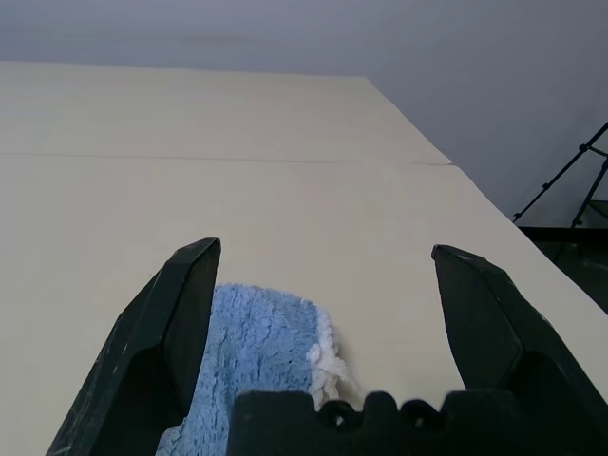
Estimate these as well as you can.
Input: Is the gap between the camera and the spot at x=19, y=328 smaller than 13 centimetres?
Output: no
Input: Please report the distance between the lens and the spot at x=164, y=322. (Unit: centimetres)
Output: approximately 7.9 centimetres
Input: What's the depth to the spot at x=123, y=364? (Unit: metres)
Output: approximately 0.069 metres
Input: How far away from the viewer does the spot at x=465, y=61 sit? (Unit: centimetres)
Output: approximately 97.1 centimetres
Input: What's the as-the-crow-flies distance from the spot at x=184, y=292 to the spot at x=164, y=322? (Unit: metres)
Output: approximately 0.012 metres
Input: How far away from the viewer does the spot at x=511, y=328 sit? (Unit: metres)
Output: approximately 0.081 metres
